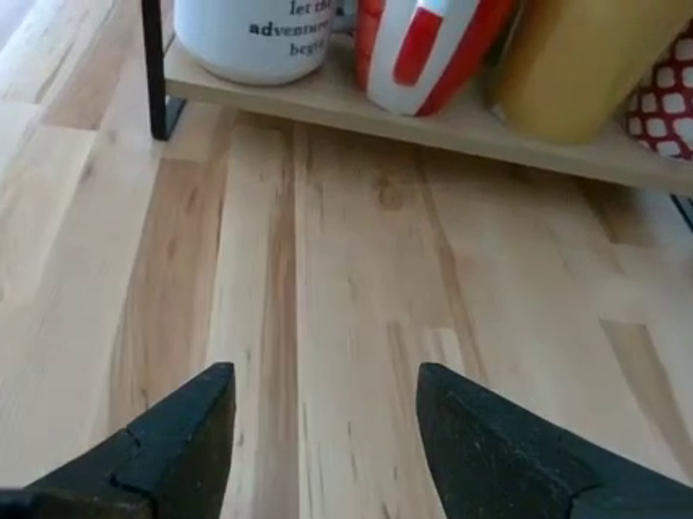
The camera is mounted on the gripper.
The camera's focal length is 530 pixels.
How far is it, along the gripper's heading, from the fingertips to the low wooden board at pixel (323, 99)? Use metres. Leave out the unit. -> 0.260
Is the target, the red mug at pixel (424, 39), left or right of where the fingers are? -> right
Is the gripper going to be short of the red mug at pixel (424, 39) even after moving 0.1 meters in the direction it points? True or false? -> True
